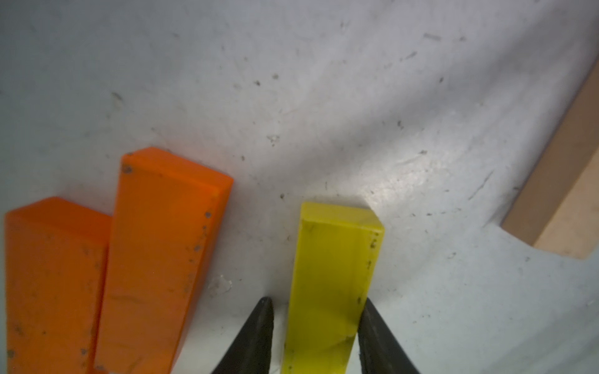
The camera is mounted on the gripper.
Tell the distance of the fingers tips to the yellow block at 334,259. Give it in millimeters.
38 mm.
